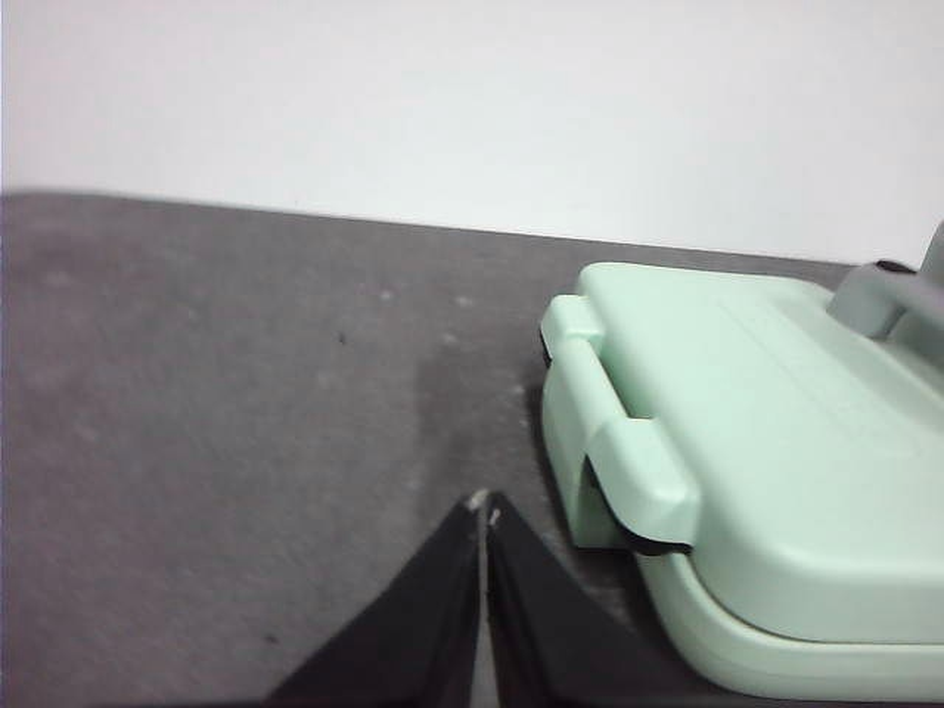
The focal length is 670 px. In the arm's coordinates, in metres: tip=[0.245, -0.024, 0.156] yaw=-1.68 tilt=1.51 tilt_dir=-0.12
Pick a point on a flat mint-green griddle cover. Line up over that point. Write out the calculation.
Flat mint-green griddle cover: pixel (738, 428)
Where the gripper would land: below the picture
Offset right in the picture ≈ 0.103 m
Offset up in the picture ≈ 0.122 m
Picture right, in the arm's axes = (cos(yaw), sin(yaw)) = (cos(-1.68), sin(-1.68)) = (-0.109, -0.994)
Picture up, in the arm's axes = (-sin(yaw), cos(yaw)) = (0.994, -0.109)
Move = offset right · picture right + offset up · picture up = 0.103 · (-0.109, -0.994) + 0.122 · (0.994, -0.109) = (0.110, -0.116) m
Goal = tip + move = (0.245, -0.024) + (0.110, -0.116) = (0.355, -0.140) m
Length of the move = √(0.110² + (-0.116)²) = 0.160 m
Lined up before moving (within 0.02 m)? 0.160 ≥ 0.02, so no
